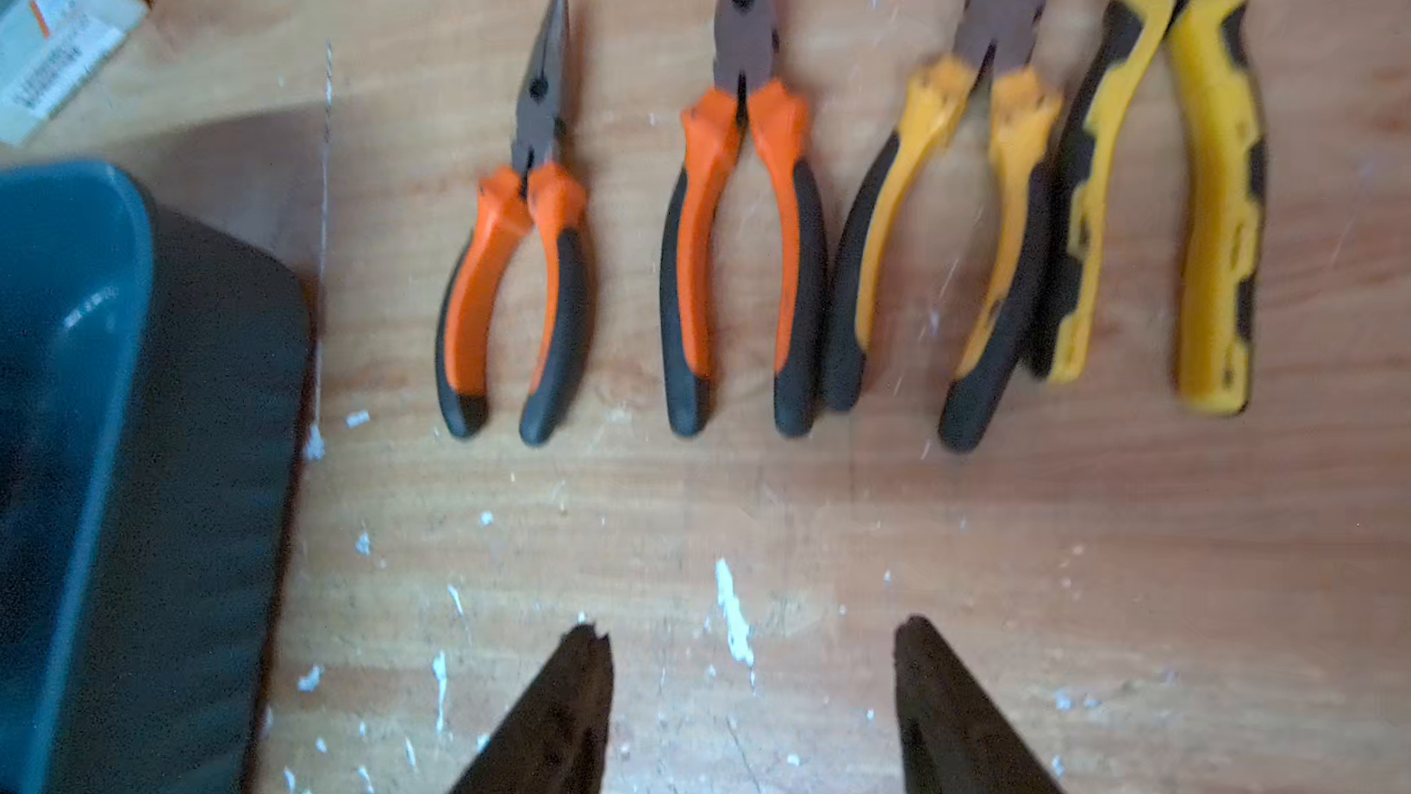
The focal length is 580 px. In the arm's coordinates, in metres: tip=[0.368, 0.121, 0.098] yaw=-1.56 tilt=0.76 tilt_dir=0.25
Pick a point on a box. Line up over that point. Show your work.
Box: pixel (79, 9)
Where the gripper would land: (815, 581)
Offset right in the picture ≈ -0.367 m
Offset up in the picture ≈ 0.242 m
Picture right, in the arm's axes = (cos(yaw), sin(yaw)) = (cos(-1.56), sin(-1.56)) = (0.011, -1.000)
Picture up, in the arm's axes = (-sin(yaw), cos(yaw)) = (1.000, 0.011)
Move = offset right × picture right + offset up × picture up = -0.367 × (0.011, -1.000) + 0.242 × (1.000, 0.011) = (0.238, 0.370) m
Target = tip + move = (0.368, 0.121) + (0.238, 0.370) = (0.606, 0.491) m
Distance to move = √(0.238² + 0.370²) = 0.440 m
Lined up already (within 0.02 m)? 0.440 ≥ 0.02, so no
